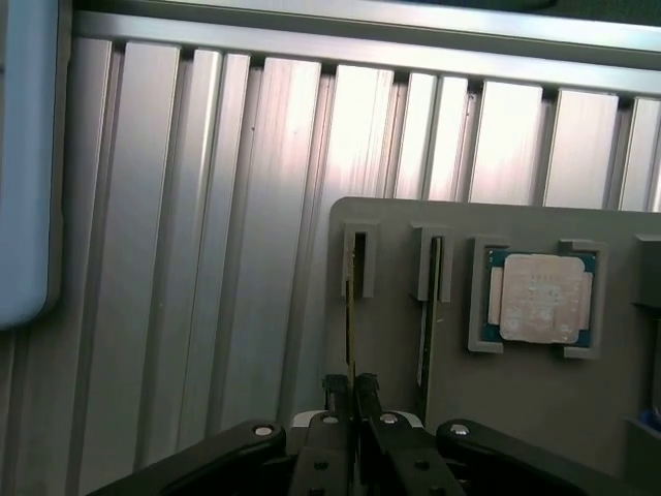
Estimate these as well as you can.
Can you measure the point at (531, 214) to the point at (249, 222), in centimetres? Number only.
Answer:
15.0
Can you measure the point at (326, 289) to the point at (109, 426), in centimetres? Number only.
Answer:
15.0
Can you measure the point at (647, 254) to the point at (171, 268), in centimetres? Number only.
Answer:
25.0
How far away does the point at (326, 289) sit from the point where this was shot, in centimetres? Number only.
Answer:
21.9
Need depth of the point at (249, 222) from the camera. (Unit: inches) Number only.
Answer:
8.9
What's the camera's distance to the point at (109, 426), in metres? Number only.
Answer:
0.233
